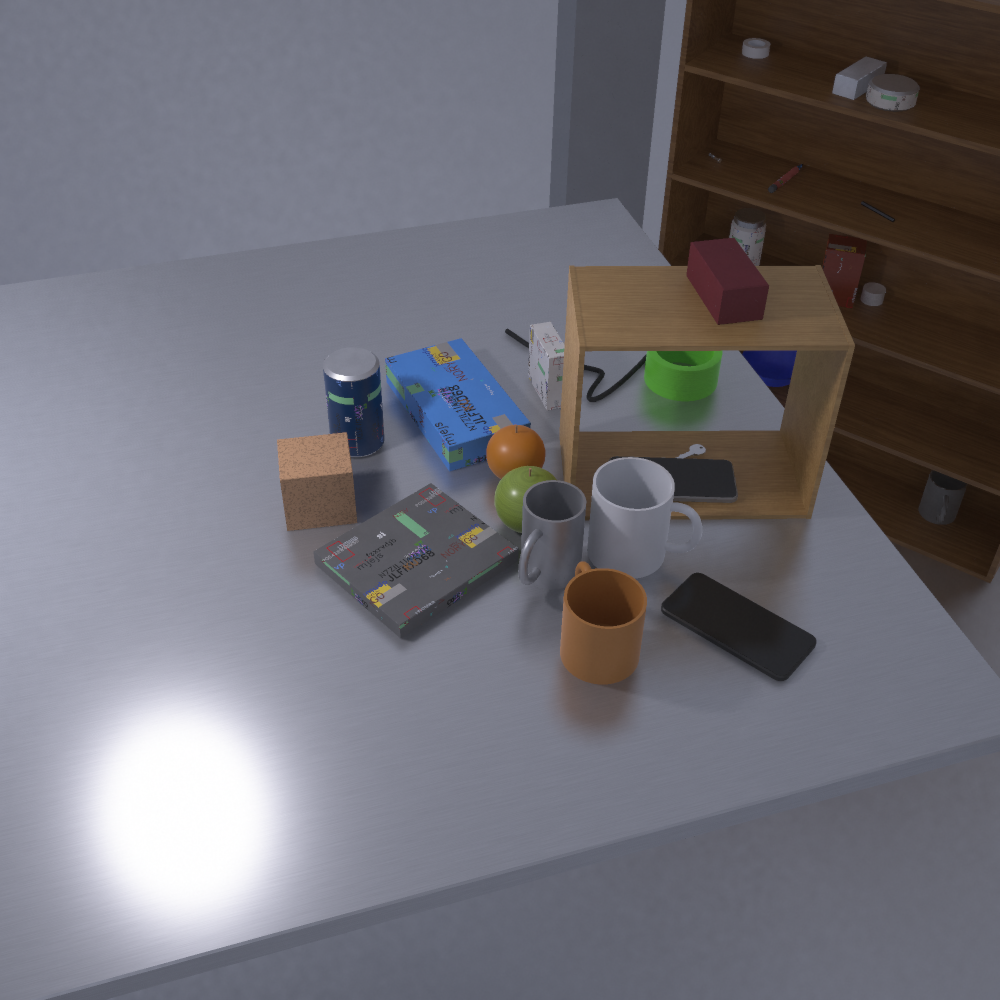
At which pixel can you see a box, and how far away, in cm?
[452, 400], 147.9 cm

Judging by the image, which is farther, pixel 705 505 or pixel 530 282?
pixel 530 282

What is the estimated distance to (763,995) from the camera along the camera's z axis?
1.796 m

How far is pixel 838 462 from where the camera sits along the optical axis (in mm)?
2709

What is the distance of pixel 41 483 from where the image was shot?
1414 millimetres

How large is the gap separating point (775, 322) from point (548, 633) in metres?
0.403

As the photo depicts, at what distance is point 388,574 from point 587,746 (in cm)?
29.1

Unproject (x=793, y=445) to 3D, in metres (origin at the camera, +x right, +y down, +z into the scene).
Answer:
(0.352, -0.065, 1.436)

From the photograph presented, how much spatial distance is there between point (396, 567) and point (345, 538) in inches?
2.91

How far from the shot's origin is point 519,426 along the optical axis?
1.405m

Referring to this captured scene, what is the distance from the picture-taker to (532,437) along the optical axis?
4.572 feet

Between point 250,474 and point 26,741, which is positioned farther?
point 250,474

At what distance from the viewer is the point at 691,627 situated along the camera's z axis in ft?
4.096

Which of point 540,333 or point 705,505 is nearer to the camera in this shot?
point 705,505

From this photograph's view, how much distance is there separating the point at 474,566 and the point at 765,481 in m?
0.380

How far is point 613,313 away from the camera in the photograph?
4.142 ft

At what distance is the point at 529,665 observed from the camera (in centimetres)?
121.5

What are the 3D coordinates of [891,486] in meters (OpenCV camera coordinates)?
(0.867, -0.030, 2.650)
